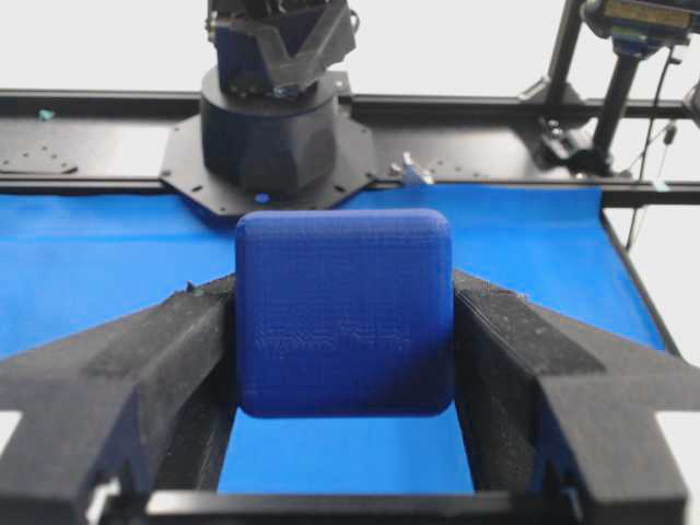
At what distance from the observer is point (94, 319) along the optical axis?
529 mm

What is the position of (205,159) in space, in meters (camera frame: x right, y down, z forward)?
(-0.123, -0.091, 0.640)

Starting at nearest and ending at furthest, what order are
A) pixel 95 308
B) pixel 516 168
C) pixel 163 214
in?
pixel 95 308, pixel 163 214, pixel 516 168

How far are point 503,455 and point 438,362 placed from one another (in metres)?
0.022

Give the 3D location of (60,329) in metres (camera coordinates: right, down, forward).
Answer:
(-0.208, 0.054, 0.520)

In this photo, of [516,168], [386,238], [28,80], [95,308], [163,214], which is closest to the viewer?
[386,238]

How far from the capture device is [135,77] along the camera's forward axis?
0.854m

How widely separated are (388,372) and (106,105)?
705 mm

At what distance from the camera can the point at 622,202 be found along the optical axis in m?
0.669

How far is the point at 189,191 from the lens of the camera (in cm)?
61.4

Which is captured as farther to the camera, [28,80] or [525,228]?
[28,80]

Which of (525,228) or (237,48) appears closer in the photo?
(237,48)

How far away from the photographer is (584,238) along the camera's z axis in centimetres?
62.9

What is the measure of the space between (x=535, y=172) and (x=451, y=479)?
377 millimetres

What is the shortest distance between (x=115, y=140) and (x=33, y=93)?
0.413ft

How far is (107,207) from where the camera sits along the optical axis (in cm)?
62.4

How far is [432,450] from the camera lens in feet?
1.498

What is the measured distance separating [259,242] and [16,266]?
19.63 inches

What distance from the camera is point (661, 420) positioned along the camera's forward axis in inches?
3.43

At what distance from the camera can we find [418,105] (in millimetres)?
783

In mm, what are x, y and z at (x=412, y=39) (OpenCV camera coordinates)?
(99, -290, 924)

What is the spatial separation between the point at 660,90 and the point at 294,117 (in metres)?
0.331

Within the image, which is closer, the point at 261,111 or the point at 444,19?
the point at 261,111
